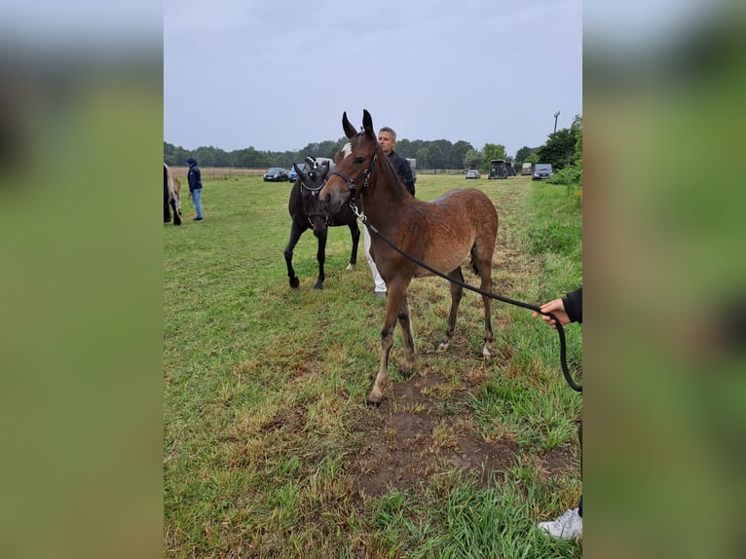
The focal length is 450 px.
What's the camera depth reading for the sneaker?
A. 2.8 ft
B. 5.8 ft
C. 1.4 ft
B.
I want to know how far the white trousers is from the camera.
A. 13.9 ft
B. 9.4 ft
A.
Give the 3D distance separating the white trousers at (371,262) and the dark horse at (410,234).
A. 2.7 ft
B. 1.5 ft
C. 4.9 ft
D. 8.8 ft
C.
Work out how far the dark horse at (410,234) is from the camera's viewpoint.
A. 4.8 ft
B. 9.1 ft
C. 2.5 ft
D. 1.3 ft
B.
